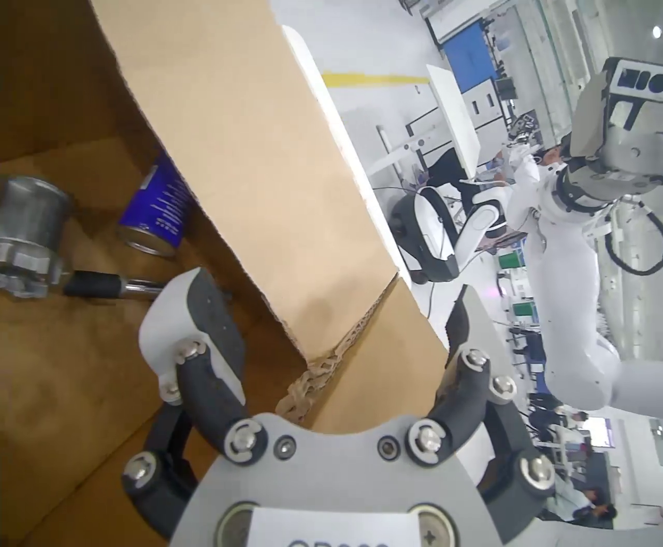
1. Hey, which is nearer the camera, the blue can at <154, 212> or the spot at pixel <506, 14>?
the blue can at <154, 212>
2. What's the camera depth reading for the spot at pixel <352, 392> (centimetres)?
Looks like 14.1 cm.
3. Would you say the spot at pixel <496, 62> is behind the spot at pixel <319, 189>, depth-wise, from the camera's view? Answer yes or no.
yes
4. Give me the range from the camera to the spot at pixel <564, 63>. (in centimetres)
The spot at pixel <564, 63> sits about 418.9 cm away.
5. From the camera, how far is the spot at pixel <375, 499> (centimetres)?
It's 4.9 cm away.
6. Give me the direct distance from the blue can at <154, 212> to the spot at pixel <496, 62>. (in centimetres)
~644.8 cm
